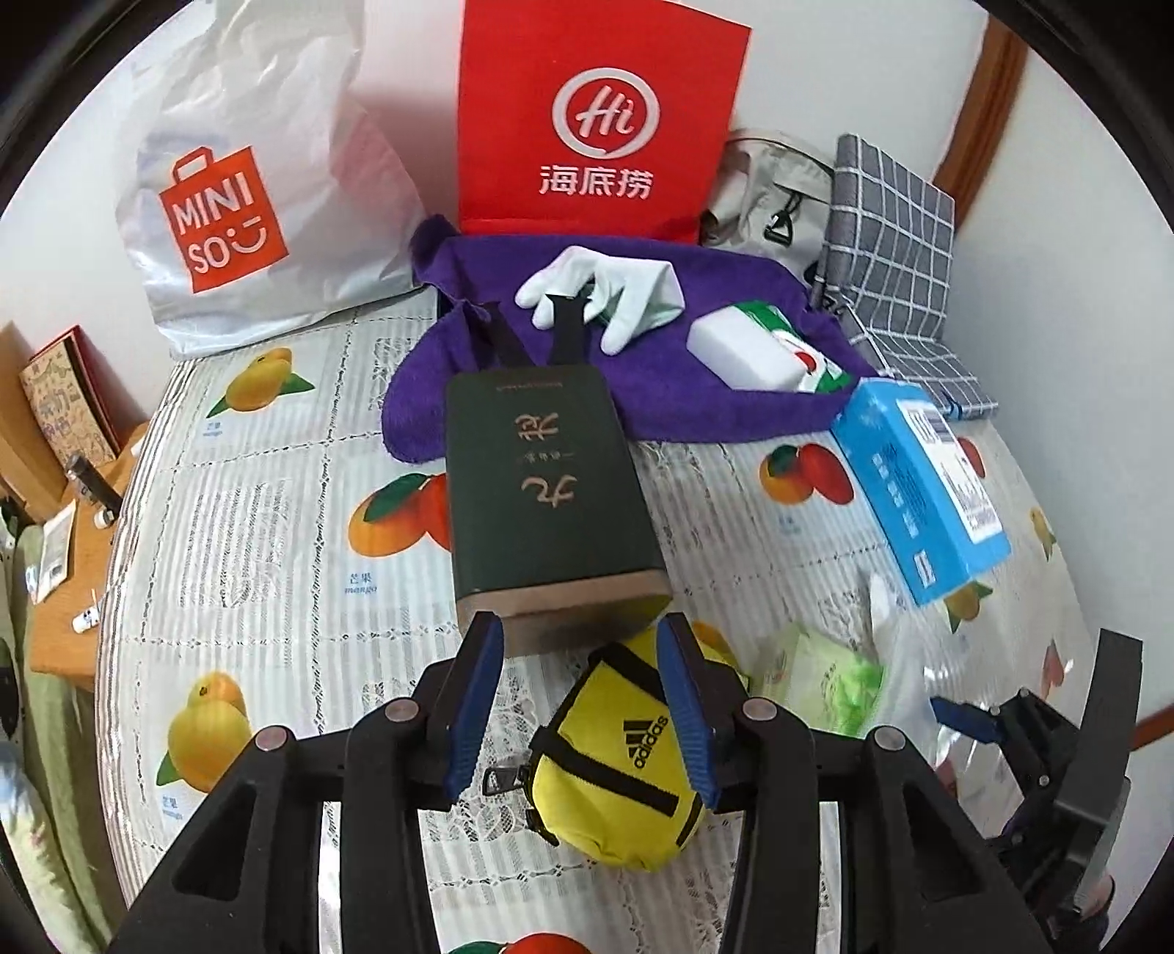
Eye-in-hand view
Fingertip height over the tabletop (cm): 7.7
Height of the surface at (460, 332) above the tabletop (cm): 3.9
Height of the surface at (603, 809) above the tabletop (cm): 2.6
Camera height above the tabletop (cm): 20.6
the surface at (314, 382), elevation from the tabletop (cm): 0.0
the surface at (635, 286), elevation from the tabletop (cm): 4.9
